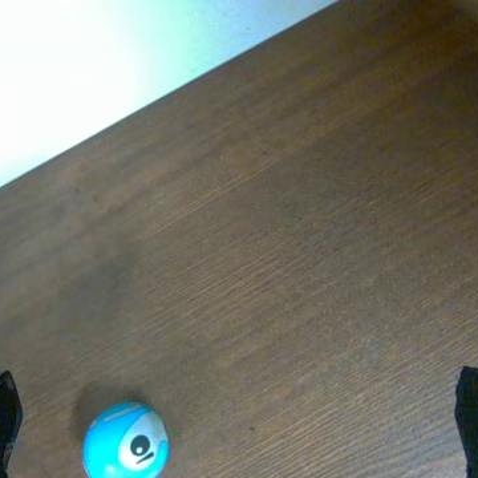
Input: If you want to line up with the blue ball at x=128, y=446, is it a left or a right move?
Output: left
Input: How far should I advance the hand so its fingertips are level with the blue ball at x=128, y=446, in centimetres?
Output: 12.6
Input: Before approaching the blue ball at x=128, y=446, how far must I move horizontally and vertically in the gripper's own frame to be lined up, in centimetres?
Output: left 6.5, down 17.0
